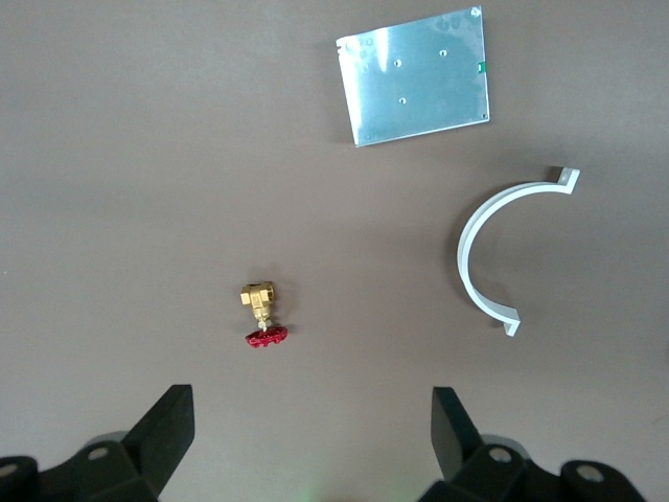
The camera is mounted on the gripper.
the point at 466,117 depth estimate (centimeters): 39
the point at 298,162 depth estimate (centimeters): 45
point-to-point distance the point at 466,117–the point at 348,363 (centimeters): 33
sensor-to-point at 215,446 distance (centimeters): 61
